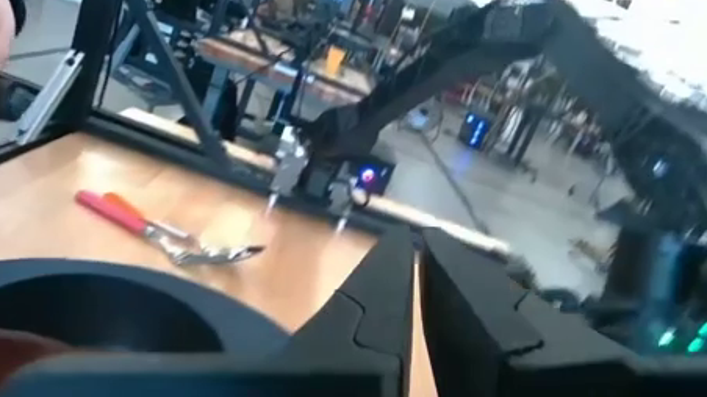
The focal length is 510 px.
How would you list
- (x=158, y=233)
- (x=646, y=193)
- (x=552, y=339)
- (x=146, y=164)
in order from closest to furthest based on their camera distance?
(x=552, y=339), (x=646, y=193), (x=158, y=233), (x=146, y=164)

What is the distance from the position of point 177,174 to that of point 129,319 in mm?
350

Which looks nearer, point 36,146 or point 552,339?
point 552,339

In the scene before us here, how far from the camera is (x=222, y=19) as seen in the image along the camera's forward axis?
6.660 ft

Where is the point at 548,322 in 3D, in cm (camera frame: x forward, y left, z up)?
(6.6, -2.5, -1.6)

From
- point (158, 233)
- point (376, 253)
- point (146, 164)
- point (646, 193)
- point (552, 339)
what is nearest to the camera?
point (552, 339)

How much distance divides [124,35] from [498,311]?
73.8 cm

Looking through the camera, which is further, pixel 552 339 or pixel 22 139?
pixel 22 139

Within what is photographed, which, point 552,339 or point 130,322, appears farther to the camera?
point 130,322

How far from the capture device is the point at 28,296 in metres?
0.35

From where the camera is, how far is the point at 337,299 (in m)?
0.07

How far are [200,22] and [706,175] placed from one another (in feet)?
6.33

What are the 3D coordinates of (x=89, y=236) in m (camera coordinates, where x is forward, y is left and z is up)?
(0.504, 0.259, -0.037)

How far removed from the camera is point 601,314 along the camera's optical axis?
395 mm

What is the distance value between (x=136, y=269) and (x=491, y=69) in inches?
16.51

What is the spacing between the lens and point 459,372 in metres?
0.08

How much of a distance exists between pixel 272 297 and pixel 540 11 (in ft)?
1.27

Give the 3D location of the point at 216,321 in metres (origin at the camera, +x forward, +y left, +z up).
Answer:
(0.457, 0.120, -0.107)

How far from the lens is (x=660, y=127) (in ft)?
1.22

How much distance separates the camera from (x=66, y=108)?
2.257 ft

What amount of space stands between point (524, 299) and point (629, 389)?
35mm

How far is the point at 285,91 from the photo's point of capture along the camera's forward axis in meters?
1.85

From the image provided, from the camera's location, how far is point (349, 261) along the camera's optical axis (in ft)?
2.20
